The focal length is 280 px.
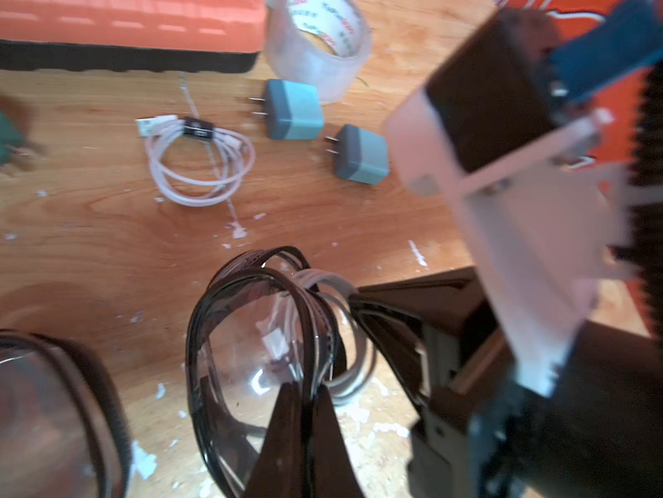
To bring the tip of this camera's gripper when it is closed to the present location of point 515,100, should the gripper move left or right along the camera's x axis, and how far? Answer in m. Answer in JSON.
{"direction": "right", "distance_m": 0.055}

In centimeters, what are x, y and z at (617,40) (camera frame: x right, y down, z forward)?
(6.6, -4.6, 6.9)

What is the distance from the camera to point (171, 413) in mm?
160

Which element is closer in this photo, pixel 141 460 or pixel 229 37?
pixel 141 460

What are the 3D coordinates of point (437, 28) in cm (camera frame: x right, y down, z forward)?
(15.2, -29.9, 40.9)

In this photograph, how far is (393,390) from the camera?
0.23m

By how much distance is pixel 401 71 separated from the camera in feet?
1.13

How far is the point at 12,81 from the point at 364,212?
26.8cm

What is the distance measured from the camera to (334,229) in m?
0.24

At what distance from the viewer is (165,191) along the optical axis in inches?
7.15

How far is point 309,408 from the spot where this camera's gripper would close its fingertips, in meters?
0.01

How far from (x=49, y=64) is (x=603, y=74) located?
280mm

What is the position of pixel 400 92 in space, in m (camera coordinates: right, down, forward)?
(0.081, -0.174, 0.333)

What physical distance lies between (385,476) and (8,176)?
0.31 m

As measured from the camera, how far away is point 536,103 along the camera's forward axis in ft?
0.24

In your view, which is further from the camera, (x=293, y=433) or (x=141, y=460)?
(x=141, y=460)

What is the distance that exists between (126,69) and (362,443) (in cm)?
31.2

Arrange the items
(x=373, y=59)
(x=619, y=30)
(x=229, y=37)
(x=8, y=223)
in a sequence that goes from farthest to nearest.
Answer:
(x=373, y=59) → (x=229, y=37) → (x=8, y=223) → (x=619, y=30)

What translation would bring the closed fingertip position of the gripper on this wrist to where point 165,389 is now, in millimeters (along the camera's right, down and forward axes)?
(-92, 30, 65)

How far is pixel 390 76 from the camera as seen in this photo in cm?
33.3

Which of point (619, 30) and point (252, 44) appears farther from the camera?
point (252, 44)

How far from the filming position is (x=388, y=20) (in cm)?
36.2

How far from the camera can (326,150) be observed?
0.26m

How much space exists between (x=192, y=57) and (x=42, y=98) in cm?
10.2

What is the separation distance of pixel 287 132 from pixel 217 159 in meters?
0.06

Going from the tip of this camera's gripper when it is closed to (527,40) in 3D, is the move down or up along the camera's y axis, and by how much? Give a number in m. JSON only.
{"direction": "up", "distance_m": 0.098}

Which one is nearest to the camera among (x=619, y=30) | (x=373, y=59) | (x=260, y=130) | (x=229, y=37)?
(x=619, y=30)
